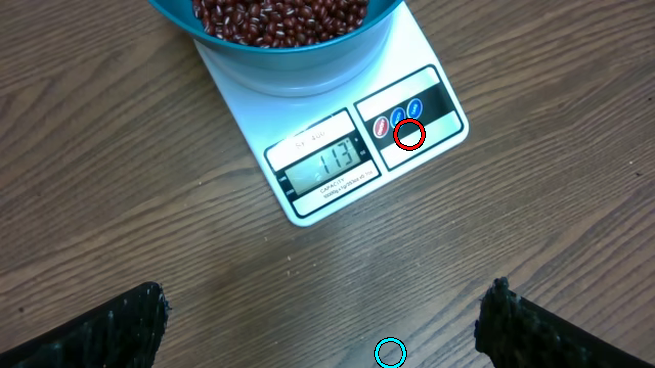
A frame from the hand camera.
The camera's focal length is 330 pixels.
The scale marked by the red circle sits 24 cm from the camera.
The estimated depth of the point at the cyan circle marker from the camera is 25 cm.
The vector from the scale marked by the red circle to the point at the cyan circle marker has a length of 16 cm.
